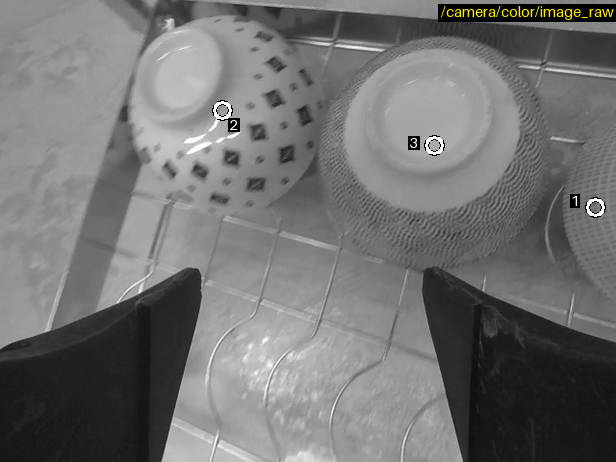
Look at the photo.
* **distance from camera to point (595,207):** 16.3cm.
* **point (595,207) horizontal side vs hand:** Right.
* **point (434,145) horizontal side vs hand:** Right.
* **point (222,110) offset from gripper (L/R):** Left: 4.2cm.
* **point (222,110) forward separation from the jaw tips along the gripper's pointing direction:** 7.4cm.
